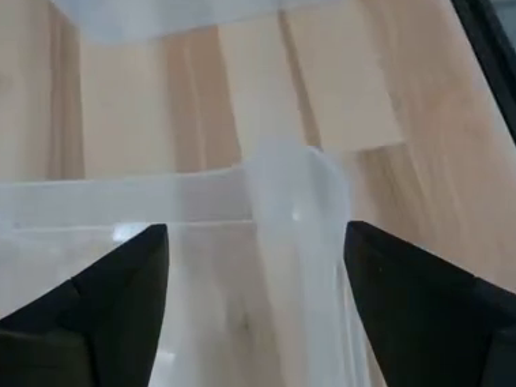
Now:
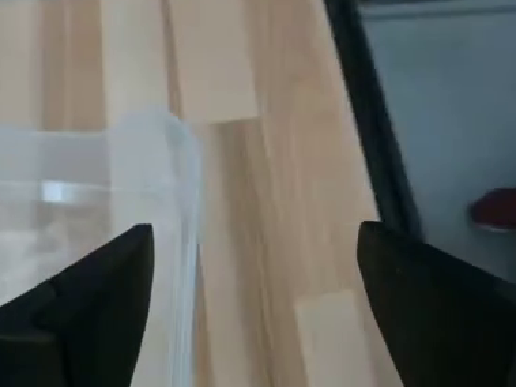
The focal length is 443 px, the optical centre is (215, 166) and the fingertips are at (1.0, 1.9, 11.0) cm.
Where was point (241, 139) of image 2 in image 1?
[387, 163]
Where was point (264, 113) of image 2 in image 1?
[408, 134]
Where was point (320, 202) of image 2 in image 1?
[484, 223]
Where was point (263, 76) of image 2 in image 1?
[400, 94]
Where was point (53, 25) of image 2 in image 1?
[176, 65]
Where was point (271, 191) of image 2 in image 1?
[428, 216]
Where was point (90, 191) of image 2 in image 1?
[230, 226]
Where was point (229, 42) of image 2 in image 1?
[359, 63]
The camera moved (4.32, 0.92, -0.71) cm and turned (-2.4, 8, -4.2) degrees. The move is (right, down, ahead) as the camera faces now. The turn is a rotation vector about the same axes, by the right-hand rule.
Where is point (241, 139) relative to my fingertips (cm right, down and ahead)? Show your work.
Match in image 1: (387, 163)
Lens distortion: small
Without the rotation = (387, 163) rotated by (2.4, -8, 4.2) degrees = (320, 155)
Shift in x = 320 − 241 = 79 px
Pixels from centre = 320 − 215 = 105 px
Depth = (focal length × move right − pixels from centre × move ahead) ÷ shift = (443 × 4.32 − 105 × (-0.71)) ÷ 79 = (1913.76 − (-74.55)) ÷ 79 = 1988.31 ÷ 79 = 25.2 cm
Right of the camera = (x − centre x) × depth ÷ focal length = (241 − 215) × 25.2 ÷ 443 = 1.5 cm
Down from the camera = (y − centre y) × depth ÷ focal length = (139 − 166) × 25.2 ÷ 443 = -1.5 cm
From the fingertips = (right, down, depth) − fingertips = (1.5, -1.5, 25.2) − (1.0, 1.9, 11.0) = (0.5, -3.4, 14.2) cm
Is that point where the fingertips would close? no
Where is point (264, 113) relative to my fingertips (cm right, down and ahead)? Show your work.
Match in image 1: (408, 134)
Lens distortion: small
Without the rotation = (408, 134) rotated by (2.4, -8, 4.2) degrees = (341, 129)
Shift in x = 341 − 264 = 77 px
Pixels from centre = 341 − 215 = 126 px
Depth = (focal length × move right − pixels from centre × move ahead) ÷ shift = (443 × 4.32 − 126 × (-0.71)) ÷ 77 = (1913.76 − (-89.46)) ÷ 77 = 2003.22 ÷ 77 = 26.0 cm
Right of the camera = (x − centre x) × depth ÷ focal length = (264 − 215) × 26.0 ÷ 443 = 2.9 cm
Down from the camera = (y − centre y) × depth ÷ focal length = (113 − 166) × 26.0 ÷ 443 = -3.1 cm
From the fingertips = (right, down, depth) − fingertips = (2.9, -3.1, 26.0) − (1.0, 1.9, 11.0) = (1.9, -5.0, 15.0) cm
Is that point where the fingertips would close? no
